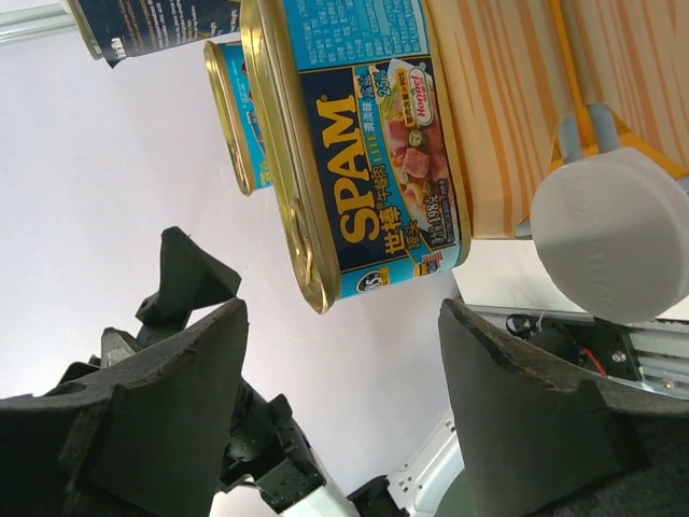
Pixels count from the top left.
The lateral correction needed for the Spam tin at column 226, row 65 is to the left.
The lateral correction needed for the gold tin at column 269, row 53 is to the left.
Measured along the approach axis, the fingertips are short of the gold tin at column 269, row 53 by 4 cm.
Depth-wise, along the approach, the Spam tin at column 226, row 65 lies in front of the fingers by 19 cm.
